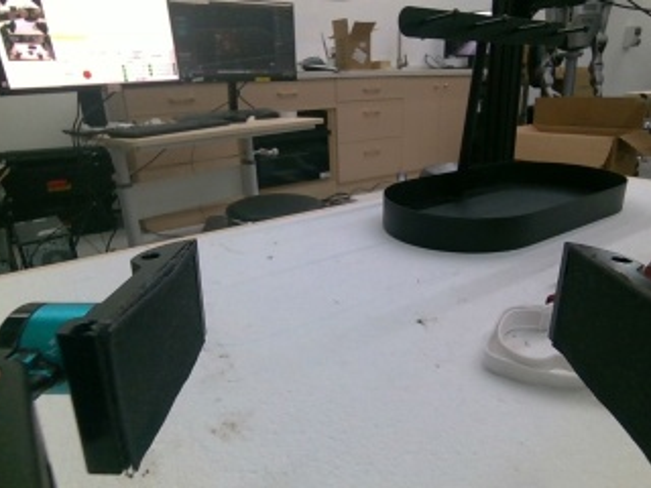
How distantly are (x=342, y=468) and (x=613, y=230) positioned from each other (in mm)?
363

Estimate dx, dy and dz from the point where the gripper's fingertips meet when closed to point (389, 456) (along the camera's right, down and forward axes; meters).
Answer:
(0.013, 0.075, 0.058)

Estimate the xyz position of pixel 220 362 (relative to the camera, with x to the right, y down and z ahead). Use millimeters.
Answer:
(-55, 63, 236)

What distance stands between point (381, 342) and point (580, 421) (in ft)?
0.33

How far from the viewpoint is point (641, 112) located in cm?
187.1

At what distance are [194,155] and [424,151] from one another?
1808 mm

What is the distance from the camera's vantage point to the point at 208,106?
2.48 meters

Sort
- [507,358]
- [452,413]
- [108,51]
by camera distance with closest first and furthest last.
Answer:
[452,413] < [507,358] < [108,51]

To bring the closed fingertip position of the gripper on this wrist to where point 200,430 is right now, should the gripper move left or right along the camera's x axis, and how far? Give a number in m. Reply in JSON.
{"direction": "left", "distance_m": 0.065}

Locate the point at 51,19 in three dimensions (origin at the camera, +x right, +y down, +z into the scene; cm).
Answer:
(-84.9, -69.9, 137.9)

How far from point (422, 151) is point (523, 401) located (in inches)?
134.64

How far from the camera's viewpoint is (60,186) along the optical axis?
2389 millimetres

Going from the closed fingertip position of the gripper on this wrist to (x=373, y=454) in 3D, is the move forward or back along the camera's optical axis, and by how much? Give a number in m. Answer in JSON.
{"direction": "forward", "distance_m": 0.059}

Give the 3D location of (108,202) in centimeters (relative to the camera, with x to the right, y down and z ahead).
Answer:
(-123.0, -23.7, 252.9)

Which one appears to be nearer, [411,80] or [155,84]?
[155,84]

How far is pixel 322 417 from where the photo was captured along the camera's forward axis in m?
0.19

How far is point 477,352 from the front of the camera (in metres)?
0.23

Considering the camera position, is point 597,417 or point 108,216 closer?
point 597,417

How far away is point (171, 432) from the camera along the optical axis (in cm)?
18.8

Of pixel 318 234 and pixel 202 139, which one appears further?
pixel 202 139

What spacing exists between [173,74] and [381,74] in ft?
5.53

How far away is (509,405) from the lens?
0.19m

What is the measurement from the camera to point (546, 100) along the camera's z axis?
2268 mm

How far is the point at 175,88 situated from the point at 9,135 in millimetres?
1026

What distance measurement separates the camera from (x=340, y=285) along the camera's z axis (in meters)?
0.32

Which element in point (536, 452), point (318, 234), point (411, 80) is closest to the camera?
point (536, 452)

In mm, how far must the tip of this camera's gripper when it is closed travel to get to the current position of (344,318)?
166
